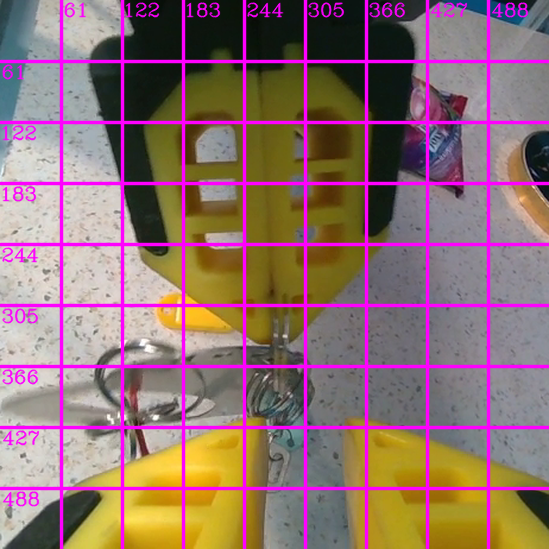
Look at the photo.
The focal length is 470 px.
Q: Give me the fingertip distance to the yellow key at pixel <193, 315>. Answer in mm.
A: 187 millimetres
